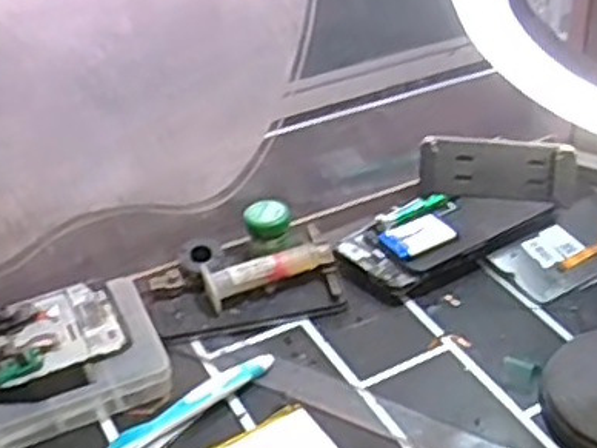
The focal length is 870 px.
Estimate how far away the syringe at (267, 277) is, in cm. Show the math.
Opposite edges: (204, 292), (334, 260)
Real size ~ 9.2 cm
Size in pixels = sqrt((334 - 204)**2 + (292 - 260)**2) = 134 px
Distance = focal length * real size / size in pixels = 870 * 9.2 / 134 = 59.7 cm
